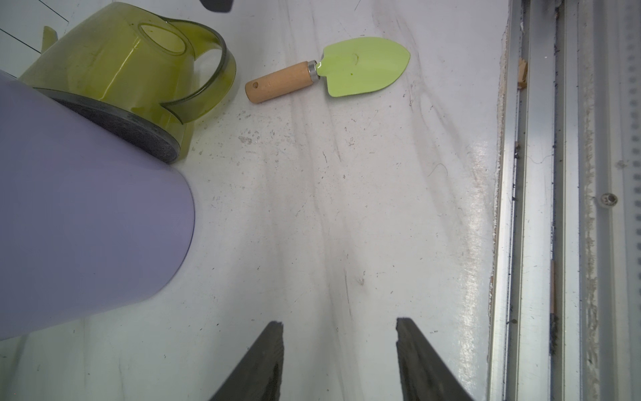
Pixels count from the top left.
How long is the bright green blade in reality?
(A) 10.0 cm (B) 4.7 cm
A
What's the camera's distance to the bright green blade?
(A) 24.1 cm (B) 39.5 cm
A
